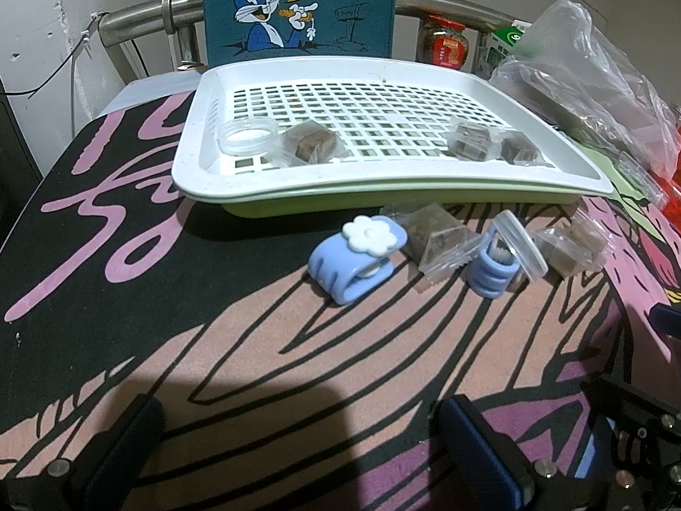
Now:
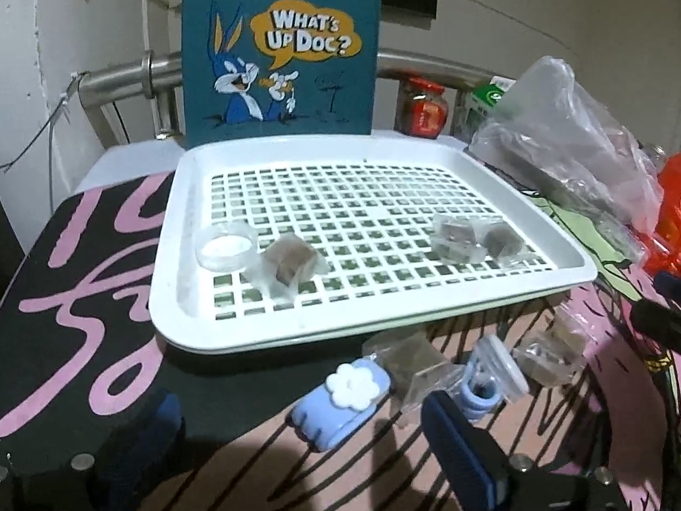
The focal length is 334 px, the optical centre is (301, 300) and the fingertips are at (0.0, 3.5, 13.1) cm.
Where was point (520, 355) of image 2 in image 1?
[538, 238]
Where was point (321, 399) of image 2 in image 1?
[338, 245]
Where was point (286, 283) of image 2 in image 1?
[305, 159]
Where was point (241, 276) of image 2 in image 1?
[262, 158]
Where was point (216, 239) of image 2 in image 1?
[238, 133]
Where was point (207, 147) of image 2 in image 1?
[229, 65]
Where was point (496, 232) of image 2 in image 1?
[513, 140]
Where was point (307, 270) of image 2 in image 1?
[327, 149]
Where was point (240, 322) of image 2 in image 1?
[258, 175]
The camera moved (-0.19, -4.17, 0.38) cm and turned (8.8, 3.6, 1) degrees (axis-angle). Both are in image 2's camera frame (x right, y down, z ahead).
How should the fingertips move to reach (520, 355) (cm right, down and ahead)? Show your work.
Match in image 1: (538, 238)
Lens distortion: too large to triangulate
Estimated depth ≈ 14.9 cm
Right of the camera ≈ 11.7 cm
Down from the camera ≈ 3.0 cm
Offset = (right, down, depth) - fingertips = (11.7, 3.0, 14.9) - (0.0, 3.5, 13.1) = (11.7, -0.5, 1.8) cm
Between the fingers? no
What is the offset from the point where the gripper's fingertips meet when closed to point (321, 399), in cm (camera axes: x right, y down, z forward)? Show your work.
Match in image 1: (338, 245)
Lens distortion: small
Corrected for the turn = (338, 245) rotated by (-8.8, -3.6, -1) degrees = (316, 296)
Shift in y = 296 - 399 = -103 px
Pixels from centre = 296 - 300 = -4 px
Depth = (focal length * move down - pixels from centre * move ahead) / shift = (334 * (-4.17) - (-4) * 0.38) / (-103) = (-1392.78 - (-1.52)) / (-103) = -1391.26 / (-103) = 13.5 cm
Right of the camera = (x - centre x) * depth / focal length = (321 - 301) * 13.5 / 334 = 0.8 cm
Down from the camera = (y - centre y) * depth / focal length = (399 - 300) * 13.5 / 334 = 4.0 cm
Offset = (right, down, depth) - fingertips = (0.8, 4.0, 13.5) - (0.0, 3.5, 13.1) = (0.8, 0.5, 0.4) cm
Between the fingers? yes
